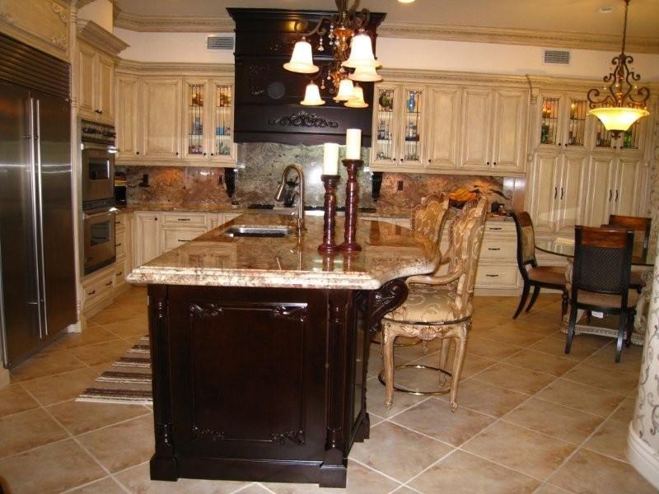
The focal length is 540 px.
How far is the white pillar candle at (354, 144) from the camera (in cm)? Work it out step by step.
Edges: (354, 128), (353, 159)
Actual size ≈ 14.3 cm
Size in the image = √((354 − 353)² + (159 − 128)²) = 31 px
Depth = focal length × actual size ÷ size in the image = 540 × 14.3 ÷ 31 = 249.1 cm
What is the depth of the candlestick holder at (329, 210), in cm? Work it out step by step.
Edges: (330, 174), (327, 255)
Actual size ≈ 36.3 cm
Size in the image = √((330 − 327)² + (255 − 174)²) = 81 px
Depth = focal length × actual size ÷ size in the image = 540 × 36.3 ÷ 81 = 242.0 cm
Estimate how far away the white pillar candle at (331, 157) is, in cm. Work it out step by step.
Edges: (331, 143), (330, 175)
Actual size ≈ 14.6 cm
Size in the image = √((331 − 330)² + (175 − 143)²) = 32 px
Depth = focal length × actual size ÷ size in the image = 540 × 14.6 ÷ 32 = 246.4 cm
